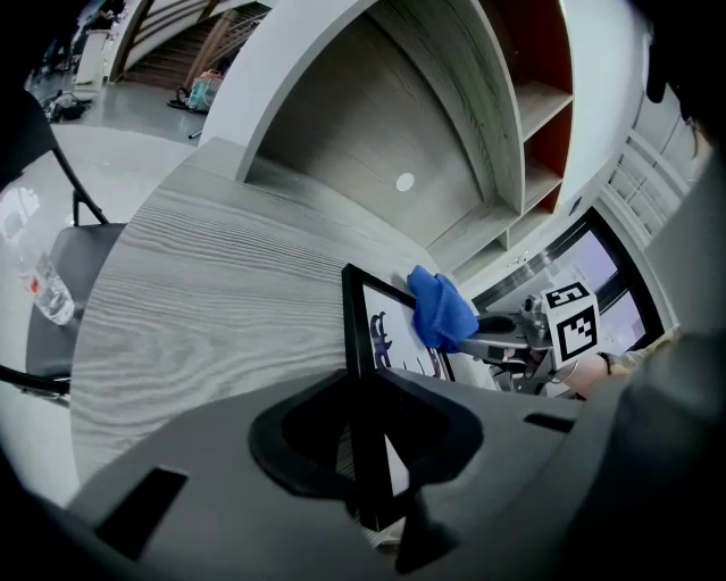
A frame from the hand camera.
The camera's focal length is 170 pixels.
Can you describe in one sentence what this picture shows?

A fisheye view from a gripper over a pale wood-grain table, where a black-framed picture stands and another gripper with printed markers holds a blue cloth against it, with shelves and a chair nearby.

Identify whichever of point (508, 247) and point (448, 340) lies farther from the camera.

Point (508, 247).

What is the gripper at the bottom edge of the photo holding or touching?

A black-framed picture

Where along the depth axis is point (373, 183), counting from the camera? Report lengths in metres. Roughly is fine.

Around 0.35 metres.

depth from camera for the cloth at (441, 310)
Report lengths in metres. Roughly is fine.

Around 0.19 metres.

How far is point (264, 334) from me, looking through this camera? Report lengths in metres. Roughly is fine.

Around 0.09 metres.

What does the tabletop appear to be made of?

Wood or wood-look laminate

